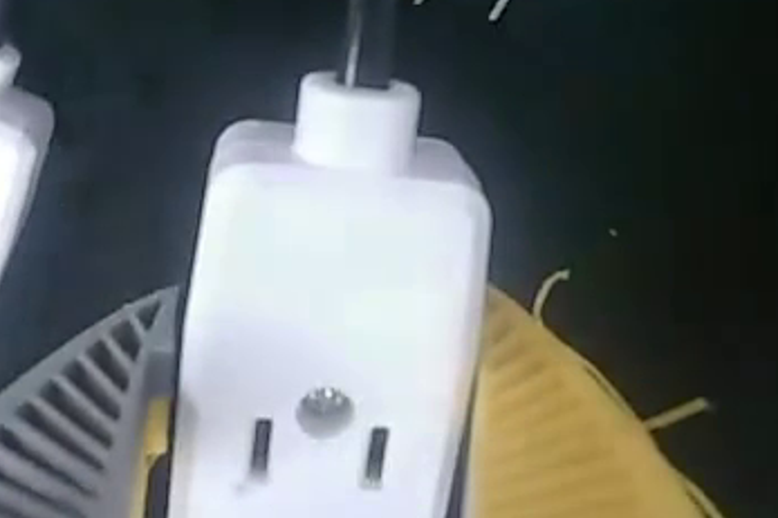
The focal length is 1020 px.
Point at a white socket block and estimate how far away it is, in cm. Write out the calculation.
Position in the image: (341, 250)
Edges: (184, 321), (475, 358)
Apparent size = sqrt((475 - 184)^2 + (358 - 321)^2) = 293 px
True size ≈ 3.3 cm
Depth = focal length * true size / apparent size = 1020 * 3.3 / 293 = 11.5 cm
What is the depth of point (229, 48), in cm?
15.6
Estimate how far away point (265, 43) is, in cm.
15.7
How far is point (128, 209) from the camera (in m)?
0.168
